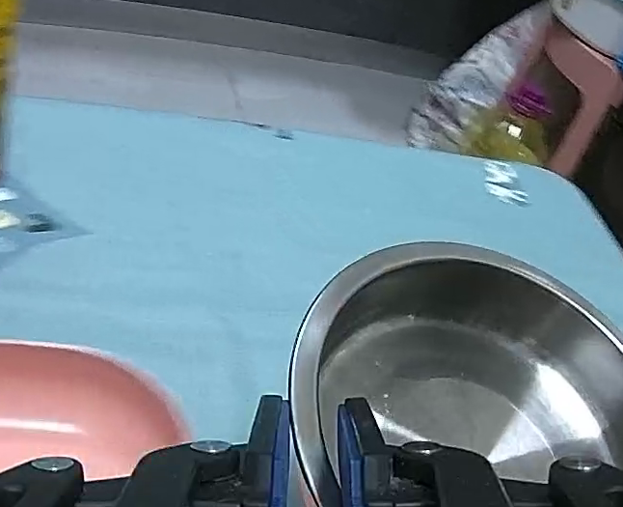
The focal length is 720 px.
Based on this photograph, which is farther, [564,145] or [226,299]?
[564,145]

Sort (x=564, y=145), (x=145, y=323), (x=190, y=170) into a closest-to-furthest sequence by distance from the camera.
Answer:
(x=145, y=323) < (x=190, y=170) < (x=564, y=145)

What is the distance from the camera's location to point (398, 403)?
0.639 ft

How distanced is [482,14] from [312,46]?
1.369 ft

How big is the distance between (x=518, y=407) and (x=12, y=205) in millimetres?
266

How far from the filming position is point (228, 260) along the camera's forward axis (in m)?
0.369

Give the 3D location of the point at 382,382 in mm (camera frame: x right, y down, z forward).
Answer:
(19, 35, 196)

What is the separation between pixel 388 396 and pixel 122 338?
0.156 m

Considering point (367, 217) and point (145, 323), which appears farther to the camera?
point (367, 217)

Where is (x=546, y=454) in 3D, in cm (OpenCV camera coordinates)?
(6.9, 5.9, 20.0)

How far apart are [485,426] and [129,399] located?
129 millimetres

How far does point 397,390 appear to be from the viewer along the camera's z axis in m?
0.196

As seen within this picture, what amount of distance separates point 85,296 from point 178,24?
1290 millimetres

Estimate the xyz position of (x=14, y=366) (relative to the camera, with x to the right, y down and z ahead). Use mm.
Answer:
(-110, 42, 250)

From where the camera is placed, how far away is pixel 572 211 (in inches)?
20.47

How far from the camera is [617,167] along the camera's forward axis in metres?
1.093

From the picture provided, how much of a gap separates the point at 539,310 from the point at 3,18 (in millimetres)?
250

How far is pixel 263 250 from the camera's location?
38.2 cm

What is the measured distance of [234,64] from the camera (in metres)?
1.552

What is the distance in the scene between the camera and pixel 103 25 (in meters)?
1.444

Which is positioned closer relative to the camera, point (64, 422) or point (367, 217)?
point (64, 422)

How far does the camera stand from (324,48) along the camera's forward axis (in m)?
1.618

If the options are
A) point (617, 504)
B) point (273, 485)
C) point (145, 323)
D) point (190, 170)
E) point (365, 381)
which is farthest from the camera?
point (190, 170)
